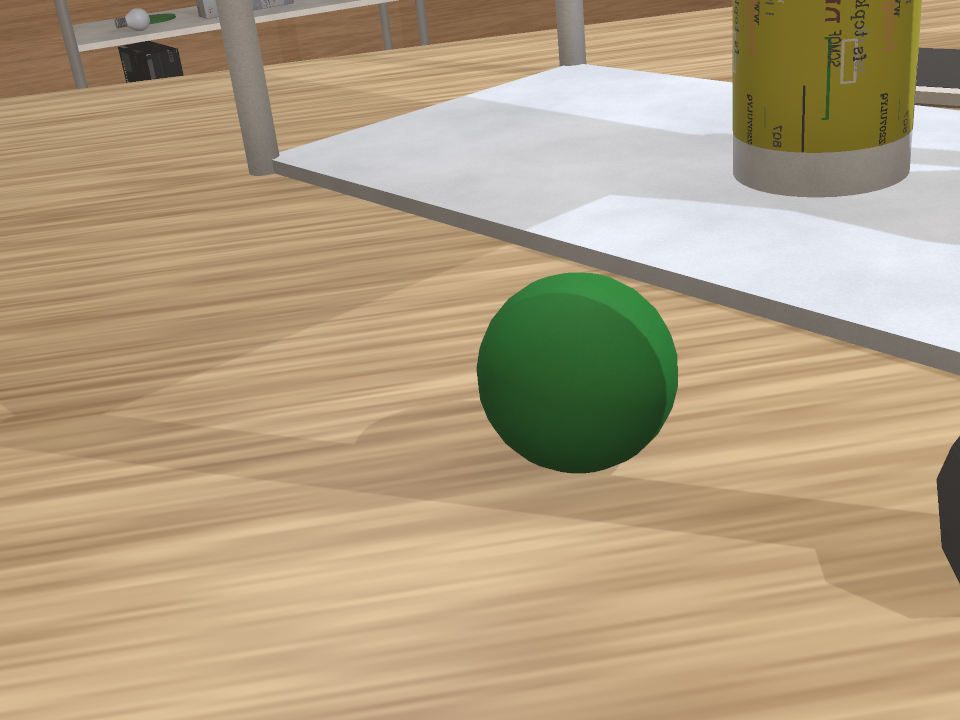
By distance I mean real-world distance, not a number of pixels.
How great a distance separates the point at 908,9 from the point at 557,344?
0.663ft

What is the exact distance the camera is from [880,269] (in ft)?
1.028

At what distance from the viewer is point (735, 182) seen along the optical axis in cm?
39.2

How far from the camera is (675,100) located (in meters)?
0.500

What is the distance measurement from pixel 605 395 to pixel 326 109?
39.3cm

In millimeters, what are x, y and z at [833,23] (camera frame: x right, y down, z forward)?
(107, -102, 345)

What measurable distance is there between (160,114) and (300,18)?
8.242 feet

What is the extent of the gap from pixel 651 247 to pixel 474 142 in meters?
0.148

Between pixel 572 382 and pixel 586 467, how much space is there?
0.072 feet

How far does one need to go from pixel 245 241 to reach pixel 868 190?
0.702 ft

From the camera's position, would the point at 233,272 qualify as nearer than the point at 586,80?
Yes

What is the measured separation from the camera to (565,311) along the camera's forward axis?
0.739 ft

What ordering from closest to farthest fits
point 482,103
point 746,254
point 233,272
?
1. point 746,254
2. point 233,272
3. point 482,103

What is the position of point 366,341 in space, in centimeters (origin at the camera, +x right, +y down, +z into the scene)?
(-3.2, -0.5, 31.9)

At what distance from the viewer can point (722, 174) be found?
1.316 feet

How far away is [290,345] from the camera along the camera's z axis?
322 mm

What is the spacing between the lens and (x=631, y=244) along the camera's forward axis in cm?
34.9

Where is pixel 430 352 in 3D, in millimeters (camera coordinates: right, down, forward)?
(-13, -2, 308)

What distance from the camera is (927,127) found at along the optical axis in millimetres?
427

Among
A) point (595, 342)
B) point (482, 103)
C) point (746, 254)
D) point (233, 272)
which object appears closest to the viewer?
point (595, 342)

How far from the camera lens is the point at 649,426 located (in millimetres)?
230

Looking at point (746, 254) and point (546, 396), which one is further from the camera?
point (746, 254)

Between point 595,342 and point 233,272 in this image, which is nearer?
point 595,342
